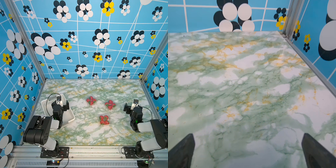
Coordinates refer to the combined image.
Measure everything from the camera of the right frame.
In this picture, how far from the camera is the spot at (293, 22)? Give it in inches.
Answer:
Somewhere near 18.9 in.
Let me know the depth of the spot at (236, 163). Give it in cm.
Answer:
It's about 15.0 cm away.
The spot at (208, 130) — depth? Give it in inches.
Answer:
6.8 in, roughly.
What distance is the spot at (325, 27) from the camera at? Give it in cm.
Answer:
It's about 35.1 cm away.
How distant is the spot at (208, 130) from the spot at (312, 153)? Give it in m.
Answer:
My estimate is 0.142 m.
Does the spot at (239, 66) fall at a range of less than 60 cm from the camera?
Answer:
yes
